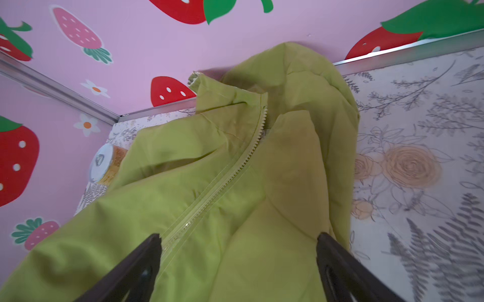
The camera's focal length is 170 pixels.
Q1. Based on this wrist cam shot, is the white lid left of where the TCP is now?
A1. Yes.

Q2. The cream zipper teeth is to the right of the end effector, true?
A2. No.

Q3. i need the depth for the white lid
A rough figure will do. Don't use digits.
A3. Three hundred twenty-four millimetres.

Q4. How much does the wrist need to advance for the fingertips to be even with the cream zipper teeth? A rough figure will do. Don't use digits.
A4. Fifty-five millimetres.

